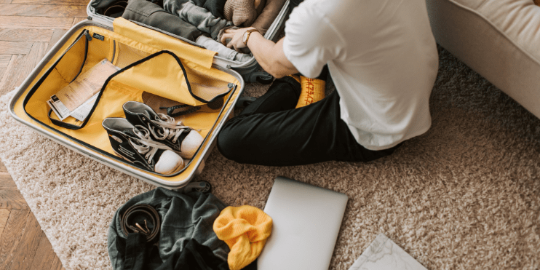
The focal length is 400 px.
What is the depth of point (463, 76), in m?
1.325
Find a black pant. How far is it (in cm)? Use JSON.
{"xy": [292, 132], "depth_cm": 109.2}
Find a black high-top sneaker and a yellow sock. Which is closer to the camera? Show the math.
Black high-top sneaker: at (140, 147), depth ≈ 113.8 cm
Yellow sock: at (311, 91), depth ≈ 126.2 cm
Comparison: 113.8 < 126.2
Closer: black high-top sneaker
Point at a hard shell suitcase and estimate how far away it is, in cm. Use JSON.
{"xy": [125, 85], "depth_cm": 126.9}
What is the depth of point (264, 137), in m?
1.119
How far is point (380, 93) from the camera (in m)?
0.828
